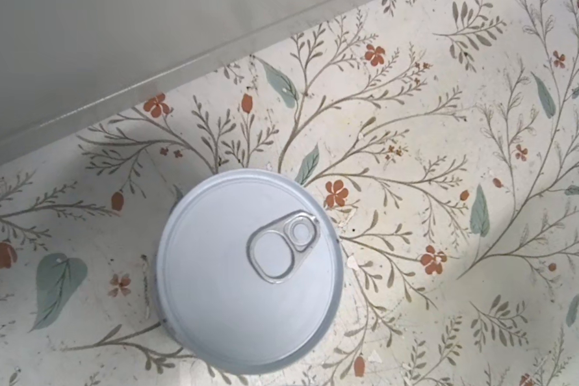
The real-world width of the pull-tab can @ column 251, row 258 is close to 7.4 centimetres.
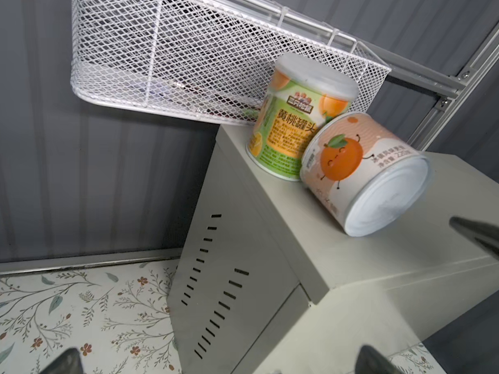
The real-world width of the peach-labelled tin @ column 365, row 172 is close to 9.2 centimetres.
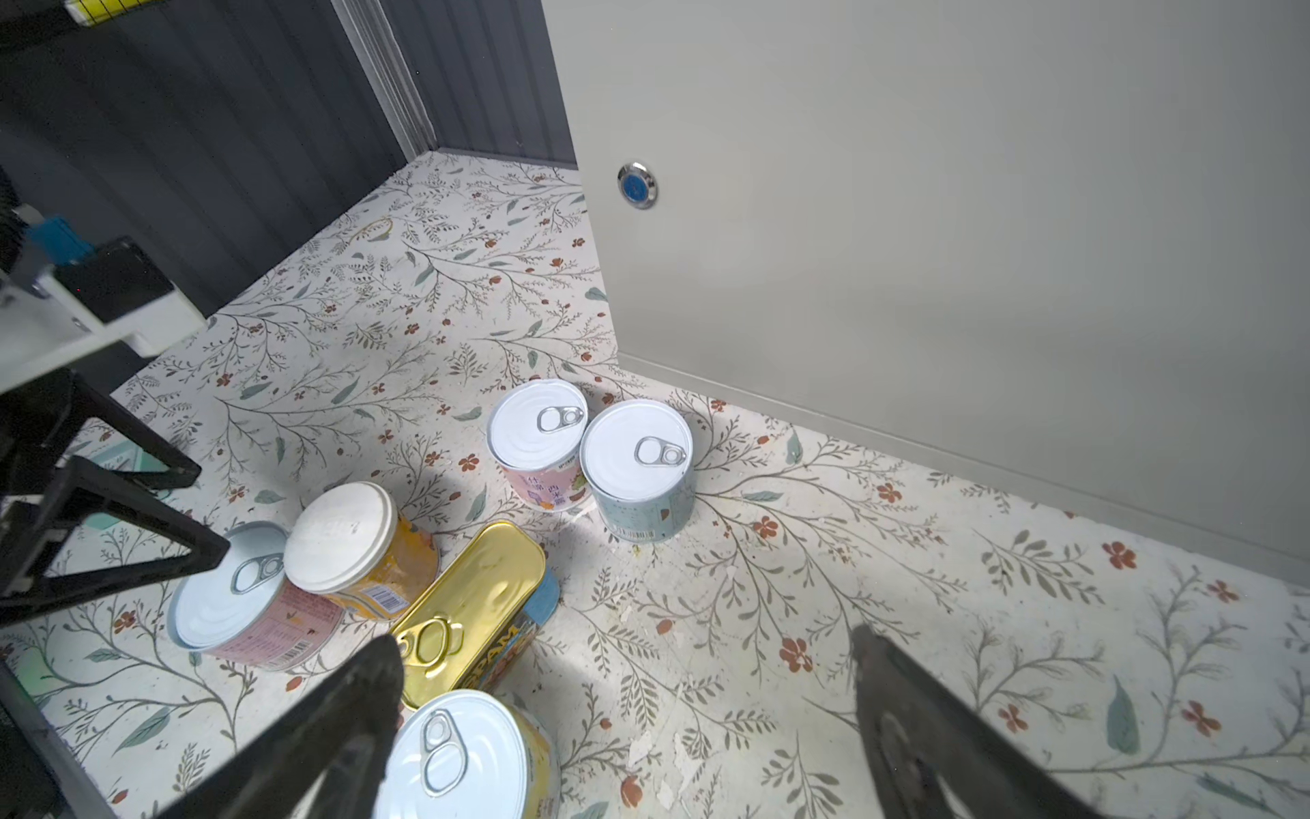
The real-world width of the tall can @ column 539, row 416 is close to 6.5 centimetres.
